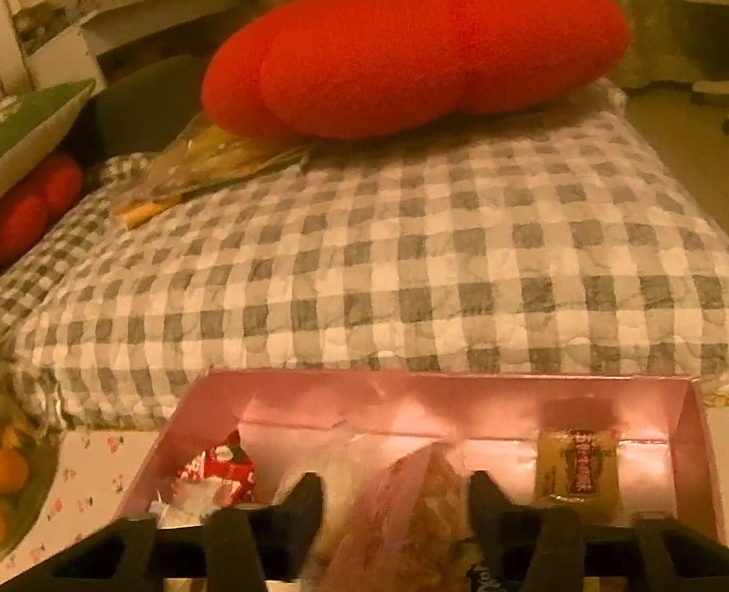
the spot at x=434, y=93 z-depth - 31.6 cm
the spot at x=565, y=256 depth value - 24.6 cm
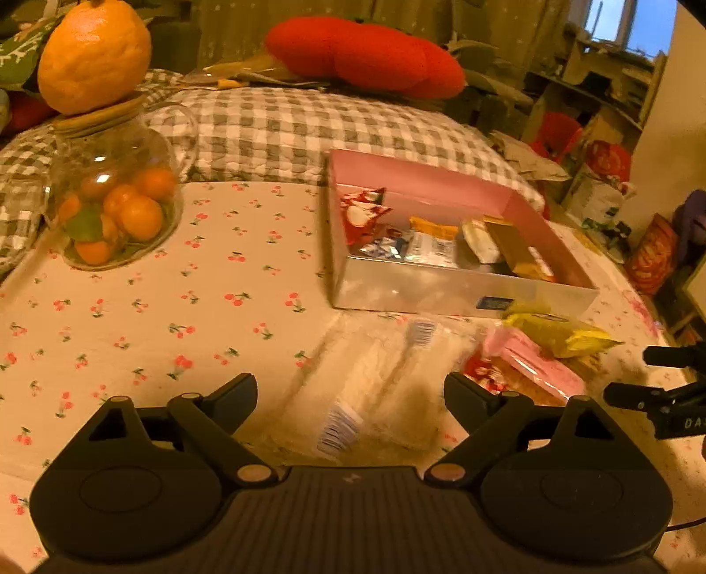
the spot at x=565, y=349 z-depth - 19.0 cm
the spot at x=178, y=218 depth value - 27.5 cm
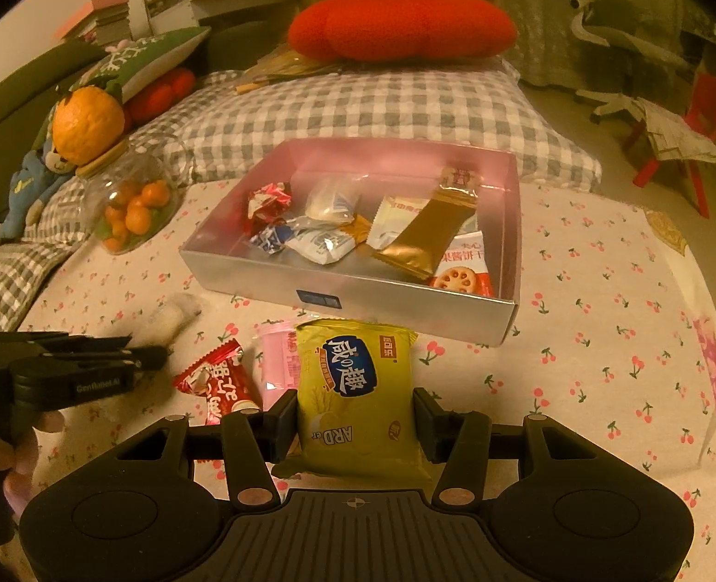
the spot at x=83, y=362 z-depth - 15.4 cm
the spot at x=204, y=469 depth value - 18.2 cm
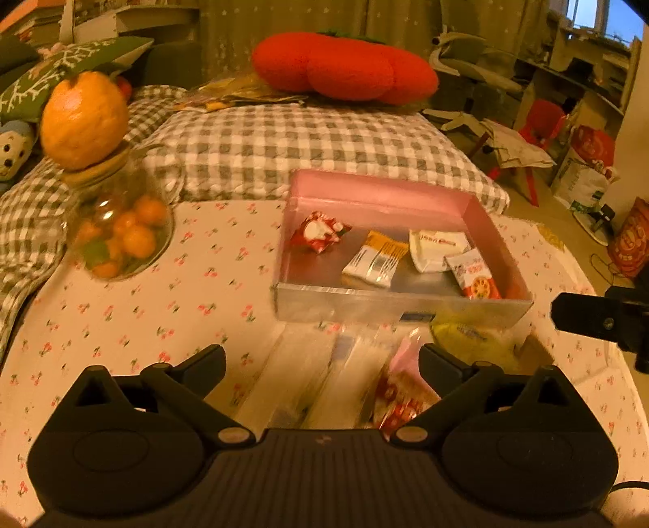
the spot at x=139, y=386 z-depth - 7.7 cm
the spot at x=384, y=327 depth value - 27.4 cm
